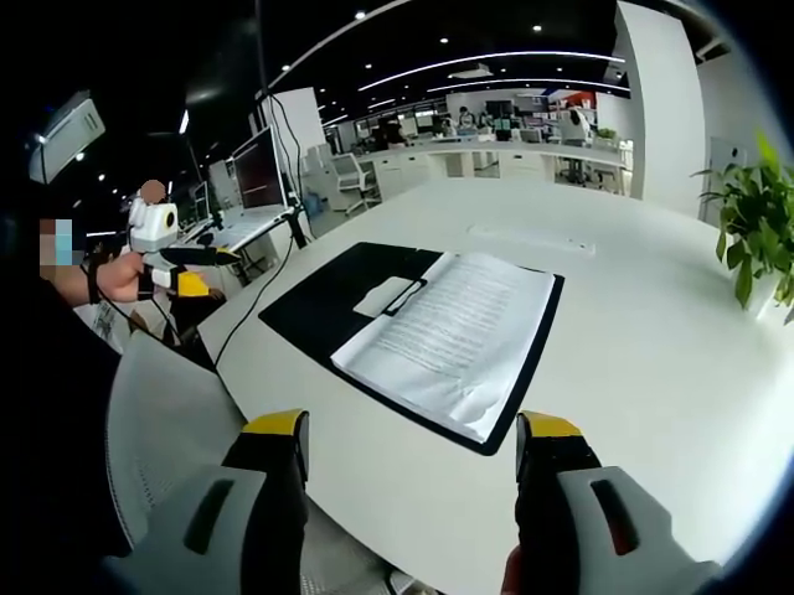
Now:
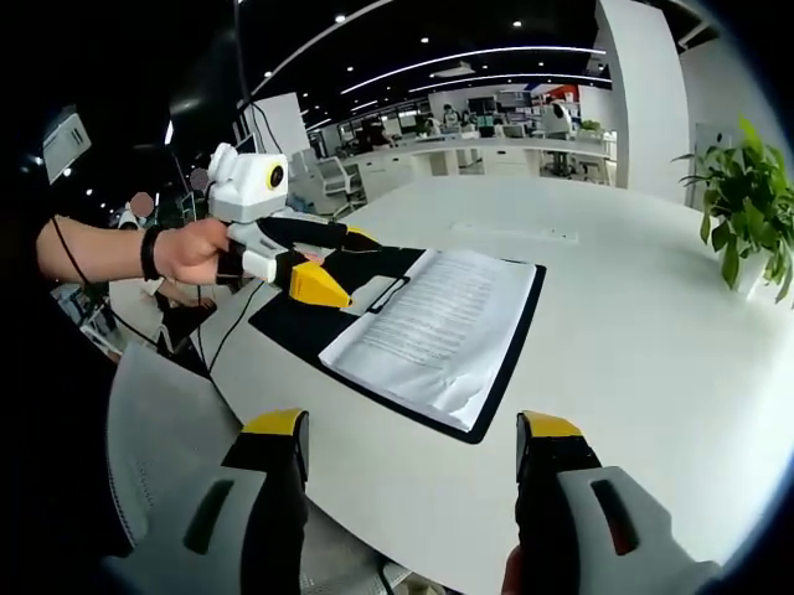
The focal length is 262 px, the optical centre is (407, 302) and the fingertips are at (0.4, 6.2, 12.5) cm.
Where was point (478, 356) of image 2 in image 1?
[496, 366]
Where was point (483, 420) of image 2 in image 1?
[498, 432]
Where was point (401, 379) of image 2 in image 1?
[416, 386]
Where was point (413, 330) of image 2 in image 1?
[430, 335]
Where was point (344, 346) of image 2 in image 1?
[358, 348]
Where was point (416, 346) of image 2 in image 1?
[432, 352]
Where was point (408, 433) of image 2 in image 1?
[421, 441]
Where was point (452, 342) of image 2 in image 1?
[470, 350]
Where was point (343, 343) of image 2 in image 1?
[356, 346]
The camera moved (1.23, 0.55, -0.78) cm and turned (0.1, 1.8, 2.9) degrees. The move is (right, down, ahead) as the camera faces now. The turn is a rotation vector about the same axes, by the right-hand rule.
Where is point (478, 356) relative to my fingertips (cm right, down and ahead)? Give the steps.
Match in image 1: (496, 366)
Lens distortion: too large to triangulate
Depth ≈ 27.7 cm
Right of the camera ≈ 7.9 cm
Down from the camera ≈ 6.0 cm
From the fingertips = (right, down, depth) - fingertips = (7.9, 6.0, 27.7) - (0.4, 6.2, 12.5) = (7.5, -0.2, 15.2) cm
Would closing now pinch that exact spot? no
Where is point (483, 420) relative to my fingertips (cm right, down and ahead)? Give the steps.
Match in image 1: (498, 432)
Lens distortion: too large to triangulate
Depth ≈ 22.7 cm
Right of the camera ≈ 7.3 cm
Down from the camera ≈ 11.4 cm
From the fingertips = (right, down, depth) - fingertips = (7.3, 11.4, 22.7) - (0.4, 6.2, 12.5) = (6.9, 5.2, 10.2) cm
Would closing now pinch that exact spot? no
